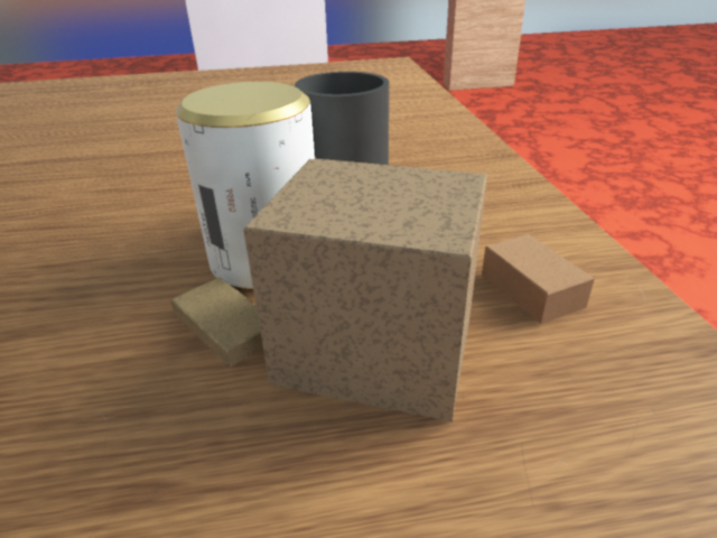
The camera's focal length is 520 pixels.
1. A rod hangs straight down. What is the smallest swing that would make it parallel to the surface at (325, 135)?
0°
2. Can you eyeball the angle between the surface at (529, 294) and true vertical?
0°
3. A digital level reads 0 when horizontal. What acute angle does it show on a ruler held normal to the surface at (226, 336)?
90°
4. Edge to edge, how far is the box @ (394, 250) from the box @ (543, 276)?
3 cm
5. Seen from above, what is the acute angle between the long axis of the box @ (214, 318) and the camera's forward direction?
42°
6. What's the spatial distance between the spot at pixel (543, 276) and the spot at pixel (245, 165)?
17 cm
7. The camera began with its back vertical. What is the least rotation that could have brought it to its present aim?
34°
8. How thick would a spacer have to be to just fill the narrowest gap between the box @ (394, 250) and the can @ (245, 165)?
2 cm
